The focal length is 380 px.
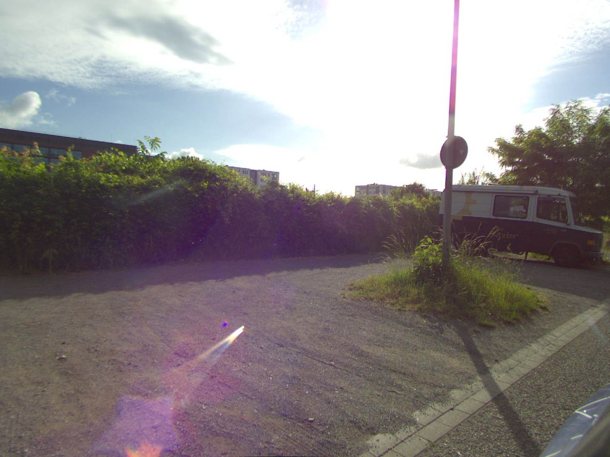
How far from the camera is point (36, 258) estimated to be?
6.95m

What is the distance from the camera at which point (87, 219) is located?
7612 millimetres

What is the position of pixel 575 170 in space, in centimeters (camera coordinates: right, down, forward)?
(976, -205, 1430)

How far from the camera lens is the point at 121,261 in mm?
7856

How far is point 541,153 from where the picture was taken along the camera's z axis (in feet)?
48.8

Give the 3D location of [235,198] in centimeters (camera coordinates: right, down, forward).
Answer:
(-188, -76, 1007)

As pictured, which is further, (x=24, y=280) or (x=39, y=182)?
(x=39, y=182)

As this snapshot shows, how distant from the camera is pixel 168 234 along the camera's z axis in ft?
29.3

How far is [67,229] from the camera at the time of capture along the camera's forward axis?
23.9ft

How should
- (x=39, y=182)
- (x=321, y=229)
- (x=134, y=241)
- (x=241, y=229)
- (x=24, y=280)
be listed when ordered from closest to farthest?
1. (x=24, y=280)
2. (x=39, y=182)
3. (x=134, y=241)
4. (x=241, y=229)
5. (x=321, y=229)

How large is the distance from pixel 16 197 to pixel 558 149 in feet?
56.1

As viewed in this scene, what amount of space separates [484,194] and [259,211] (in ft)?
29.7

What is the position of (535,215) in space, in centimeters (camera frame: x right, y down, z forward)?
(796, -45, 1360)

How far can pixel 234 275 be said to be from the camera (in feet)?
24.8

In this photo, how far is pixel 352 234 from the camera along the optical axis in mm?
13657

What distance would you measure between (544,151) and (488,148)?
2.52m

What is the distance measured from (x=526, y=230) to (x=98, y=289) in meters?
13.6

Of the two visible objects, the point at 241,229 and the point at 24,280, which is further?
the point at 241,229

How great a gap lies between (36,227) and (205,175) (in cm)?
424

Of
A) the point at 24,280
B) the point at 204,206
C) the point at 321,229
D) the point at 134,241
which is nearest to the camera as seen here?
the point at 24,280

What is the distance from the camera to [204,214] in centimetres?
955

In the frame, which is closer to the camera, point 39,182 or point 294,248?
point 39,182

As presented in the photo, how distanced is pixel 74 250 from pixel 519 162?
1601 centimetres
